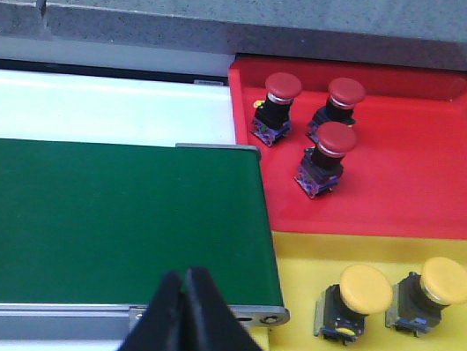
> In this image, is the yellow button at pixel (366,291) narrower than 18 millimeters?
no
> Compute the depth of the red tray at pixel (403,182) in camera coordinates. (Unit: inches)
18.8 inches
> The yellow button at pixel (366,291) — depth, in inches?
12.2 inches
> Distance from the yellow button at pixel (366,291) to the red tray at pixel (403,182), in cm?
21.6 centimeters
